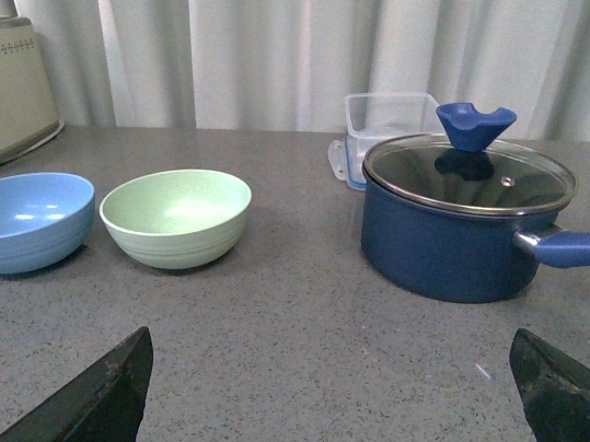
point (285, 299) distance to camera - 0.357 m
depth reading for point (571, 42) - 0.695 m
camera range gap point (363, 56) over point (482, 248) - 0.402 m
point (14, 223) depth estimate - 0.428 m
